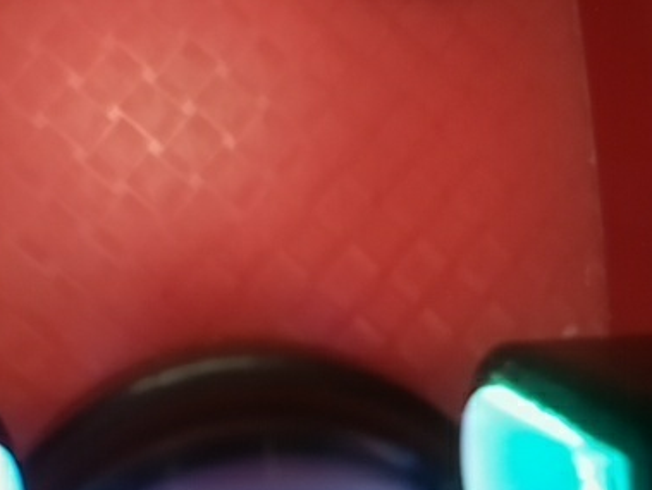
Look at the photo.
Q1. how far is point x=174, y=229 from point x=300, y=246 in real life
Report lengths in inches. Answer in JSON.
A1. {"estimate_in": 0.8}

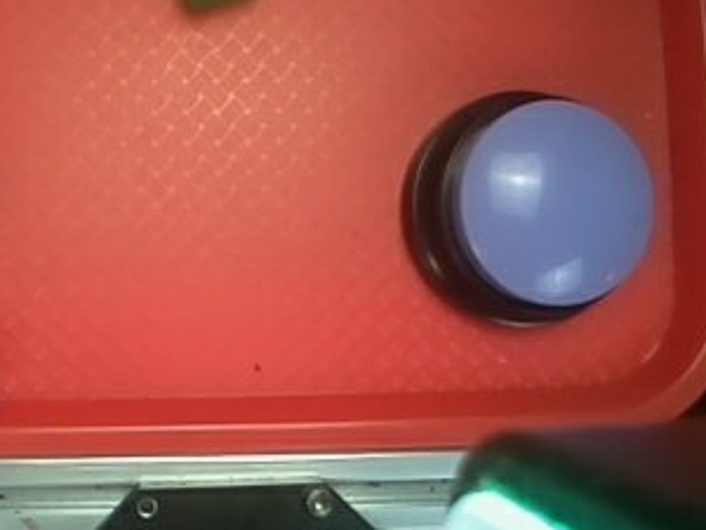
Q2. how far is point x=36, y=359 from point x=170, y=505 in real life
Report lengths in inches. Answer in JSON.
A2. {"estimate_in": 2.9}

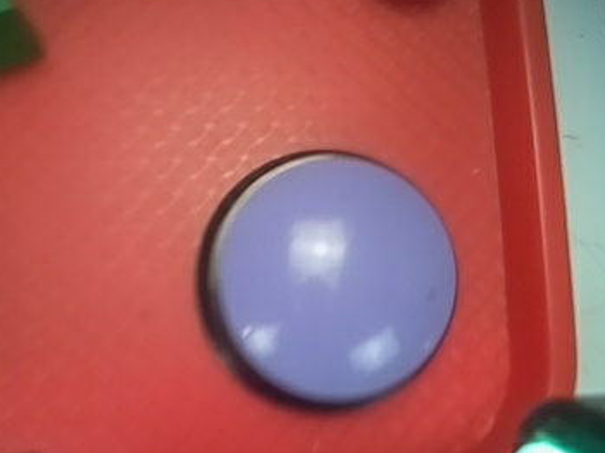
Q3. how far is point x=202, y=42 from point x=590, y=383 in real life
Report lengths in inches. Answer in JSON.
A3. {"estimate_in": 7.5}

